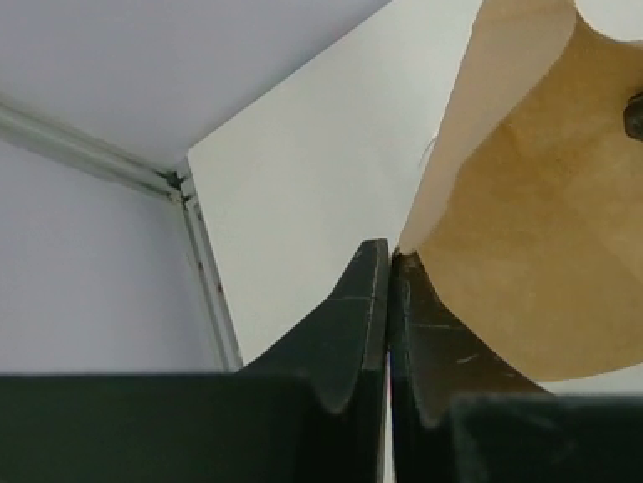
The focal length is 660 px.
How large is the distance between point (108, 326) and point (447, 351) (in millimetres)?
665

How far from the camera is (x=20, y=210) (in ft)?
2.25

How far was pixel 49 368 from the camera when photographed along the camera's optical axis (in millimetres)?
623

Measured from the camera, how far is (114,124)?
789 mm

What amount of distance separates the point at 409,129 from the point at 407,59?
3.37 inches

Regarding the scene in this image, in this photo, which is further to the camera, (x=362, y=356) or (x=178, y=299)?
(x=178, y=299)

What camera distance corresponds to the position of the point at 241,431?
0.112 feet

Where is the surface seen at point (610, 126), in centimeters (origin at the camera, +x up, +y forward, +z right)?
(2.9, 15.8, 7.3)

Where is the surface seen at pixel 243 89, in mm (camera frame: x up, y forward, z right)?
(186, 800, -95)

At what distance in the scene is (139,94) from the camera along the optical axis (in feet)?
2.50

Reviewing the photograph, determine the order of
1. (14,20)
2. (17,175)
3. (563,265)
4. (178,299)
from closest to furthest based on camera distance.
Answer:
(563,265), (14,20), (17,175), (178,299)

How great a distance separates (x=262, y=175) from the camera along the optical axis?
77.6 centimetres

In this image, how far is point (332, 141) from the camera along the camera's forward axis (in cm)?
73.1

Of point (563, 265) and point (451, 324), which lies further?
point (563, 265)

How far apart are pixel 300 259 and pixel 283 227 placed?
4.6cm

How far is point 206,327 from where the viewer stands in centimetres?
81.0

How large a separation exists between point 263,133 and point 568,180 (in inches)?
25.82

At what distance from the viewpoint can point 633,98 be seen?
15.5 cm

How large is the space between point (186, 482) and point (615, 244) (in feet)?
0.52

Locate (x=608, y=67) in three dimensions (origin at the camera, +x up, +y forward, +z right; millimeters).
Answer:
(40, 142, 66)

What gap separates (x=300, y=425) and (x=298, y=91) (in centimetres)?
76.2

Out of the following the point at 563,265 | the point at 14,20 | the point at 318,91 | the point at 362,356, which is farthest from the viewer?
the point at 318,91

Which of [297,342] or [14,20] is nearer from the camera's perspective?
[297,342]
